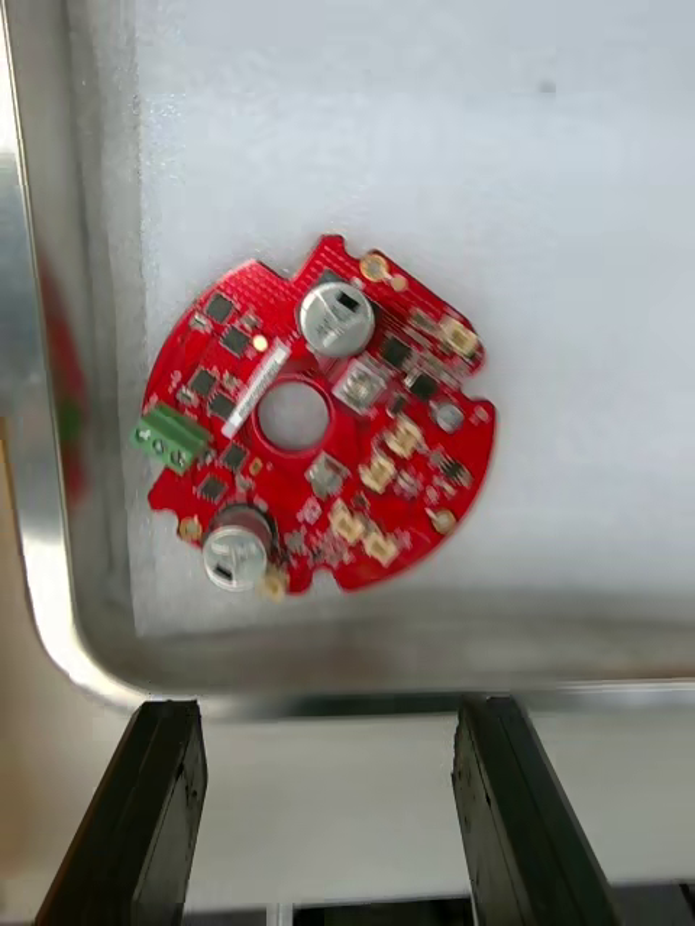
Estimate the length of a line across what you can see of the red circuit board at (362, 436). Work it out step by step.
Physical span ≈ 9.0 cm
Opposite edges: (169, 338), (475, 493)
Apparent span = √((475 - 169)² + (493 - 338)²) = 343 px
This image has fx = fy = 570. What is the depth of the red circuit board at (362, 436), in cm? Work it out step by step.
Distance = focal length · physical span / apparent span = 570 · 9.0 / 343 = 15.0 cm
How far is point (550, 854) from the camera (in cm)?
7.0
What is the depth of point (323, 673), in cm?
17.1
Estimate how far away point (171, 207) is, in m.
0.135
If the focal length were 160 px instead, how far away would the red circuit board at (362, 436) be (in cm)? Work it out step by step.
Distance = focal length · physical span / apparent span = 160 · 9.0 / 343 = 4.2 cm
